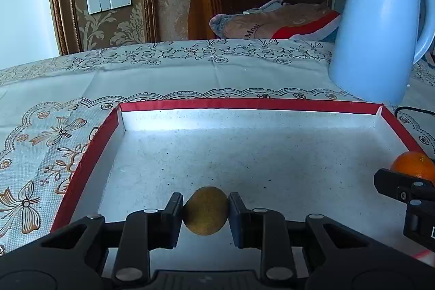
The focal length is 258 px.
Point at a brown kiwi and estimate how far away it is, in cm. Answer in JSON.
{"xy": [206, 211], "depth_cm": 13.3}
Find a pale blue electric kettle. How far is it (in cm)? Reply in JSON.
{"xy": [379, 30], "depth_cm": 29.2}
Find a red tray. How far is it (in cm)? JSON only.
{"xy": [252, 104], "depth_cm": 26.6}
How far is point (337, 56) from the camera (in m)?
0.374
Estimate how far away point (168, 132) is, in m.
0.274
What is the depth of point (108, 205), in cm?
19.8
